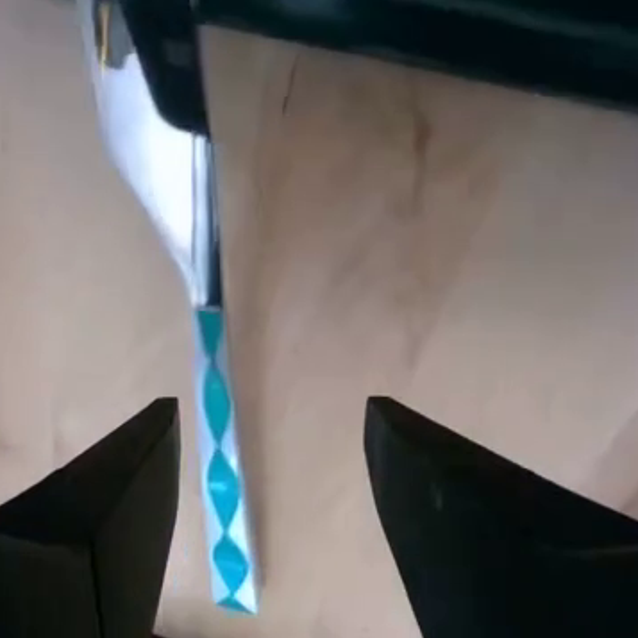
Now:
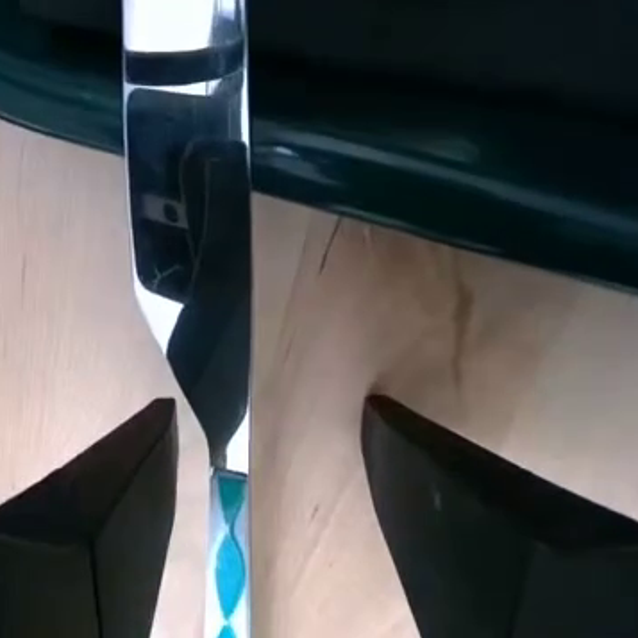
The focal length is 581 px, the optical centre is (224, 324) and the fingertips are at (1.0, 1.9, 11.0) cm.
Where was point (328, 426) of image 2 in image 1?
[301, 268]
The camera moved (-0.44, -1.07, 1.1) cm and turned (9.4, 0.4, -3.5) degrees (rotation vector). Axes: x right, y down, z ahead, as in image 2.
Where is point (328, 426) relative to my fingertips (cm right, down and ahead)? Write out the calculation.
Match in image 1: (301, 268)
Lens distortion: small
Without the rotation = (301, 268) rotated by (-9.4, -0.4, 3.5) degrees = (297, 368)
Shift in y = 368 - 426 = -58 px
Pixels from centre = 368 - 324 = 44 px
Depth = (focal length * move down - pixels from centre * move ahead) / shift = (581 * (-1.07) - 44 * 1.1) / (-58) = (-621.67 - 48.4) / (-58) = -670.07 / (-58) = 11.6 cm
Right of the camera = (x - centre x) * depth / focal length = (328 - 224) * 11.6 / 581 = 2.1 cm
Down from the camera = (y - centre y) * depth / focal length = (426 - 324) * 11.6 / 581 = 2.0 cm
From the fingertips = (right, down, depth) - fingertips = (2.1, 2.0, 11.6) - (1.0, 1.9, 11.0) = (1.1, 0.1, 0.6) cm
Would the fingertips close on that exact spot? maybe
